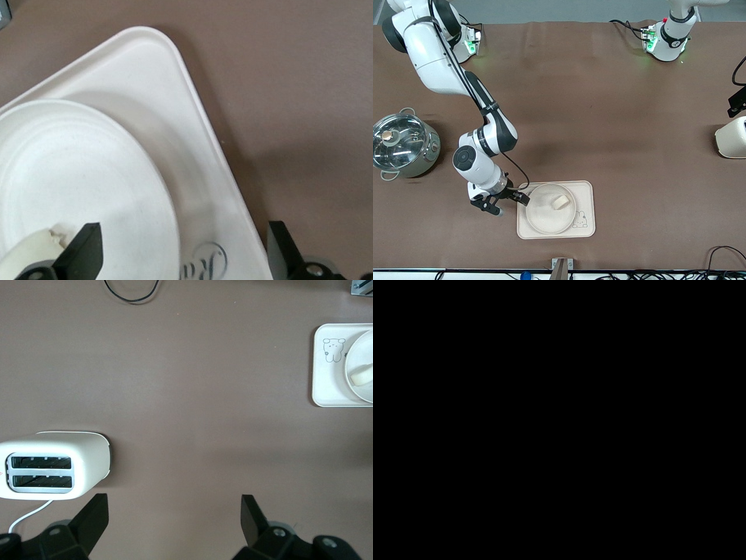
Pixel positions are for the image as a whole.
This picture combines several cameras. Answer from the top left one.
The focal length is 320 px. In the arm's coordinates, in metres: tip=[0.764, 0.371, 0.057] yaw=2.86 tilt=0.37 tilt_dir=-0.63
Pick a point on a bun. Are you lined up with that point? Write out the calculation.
Bun: at (28, 253)
Spot straight below the gripper: (216, 203)
Error right in the picture: about -0.140 m
Error up in the picture: about -0.042 m
Picture right, in the arm's axes = (cos(yaw), sin(yaw)) = (cos(2.86), sin(2.86)) = (-0.961, 0.278)
Picture up, in the arm's axes = (-sin(yaw), cos(yaw)) = (-0.278, -0.961)
Move = error right * picture right + error up * picture up = -0.140 * (-0.961, 0.278) + (-0.042) * (-0.278, -0.961) = (0.146, 0.001) m
New position = tip + move = (0.764, 0.371) + (0.146, 0.001) = (0.910, 0.372) m
Distance to move = sqrt(0.146^2 + 0.001^2) = 0.146 m
Lined up (within 0.02 m)? 0.146 >= 0.02, so no
